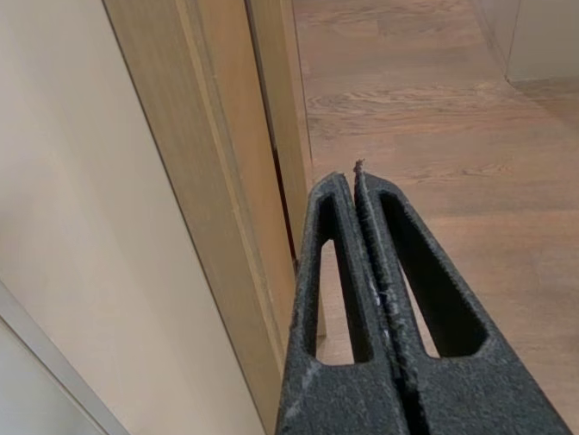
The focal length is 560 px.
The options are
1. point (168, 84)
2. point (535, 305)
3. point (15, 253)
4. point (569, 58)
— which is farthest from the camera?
point (569, 58)

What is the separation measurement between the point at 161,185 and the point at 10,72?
0.487 ft

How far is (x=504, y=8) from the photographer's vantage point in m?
1.41

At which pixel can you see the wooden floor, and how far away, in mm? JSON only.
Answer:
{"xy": [503, 117], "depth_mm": 1384}

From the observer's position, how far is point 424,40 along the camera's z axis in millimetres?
1649

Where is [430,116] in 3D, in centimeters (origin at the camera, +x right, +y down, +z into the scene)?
(35.8, -25.5, 141.6)

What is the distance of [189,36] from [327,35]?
1.52 m

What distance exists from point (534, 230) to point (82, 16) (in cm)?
108.5

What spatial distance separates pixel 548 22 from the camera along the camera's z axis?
133.3 centimetres

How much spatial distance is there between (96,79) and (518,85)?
4.660ft

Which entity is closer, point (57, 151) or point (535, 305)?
point (57, 151)

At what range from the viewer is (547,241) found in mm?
1125

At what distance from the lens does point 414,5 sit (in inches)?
70.56

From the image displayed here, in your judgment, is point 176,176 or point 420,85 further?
point 420,85

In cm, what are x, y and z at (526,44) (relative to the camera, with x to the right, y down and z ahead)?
(59.3, -43.2, 138.8)

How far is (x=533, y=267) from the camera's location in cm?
108.3

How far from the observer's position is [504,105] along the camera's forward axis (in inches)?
55.68

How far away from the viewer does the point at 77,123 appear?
0.785ft
